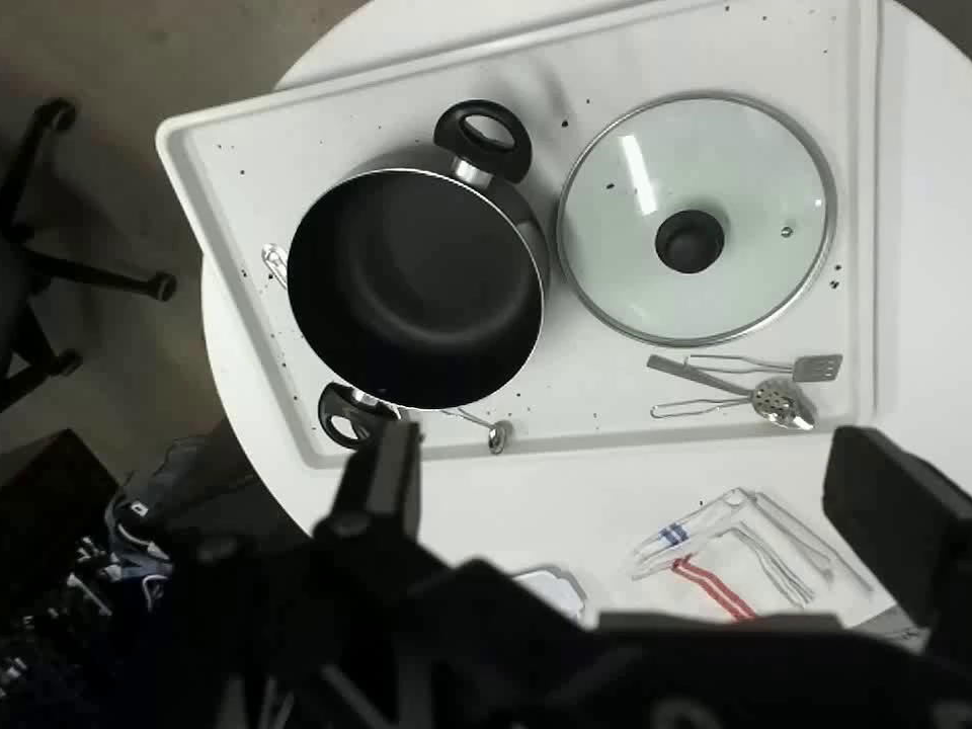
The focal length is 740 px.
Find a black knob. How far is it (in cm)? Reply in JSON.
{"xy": [689, 236], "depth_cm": 64.6}
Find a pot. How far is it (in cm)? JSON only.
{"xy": [419, 261], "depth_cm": 78.4}
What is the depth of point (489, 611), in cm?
9.0
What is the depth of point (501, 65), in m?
0.655
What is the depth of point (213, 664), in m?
0.086
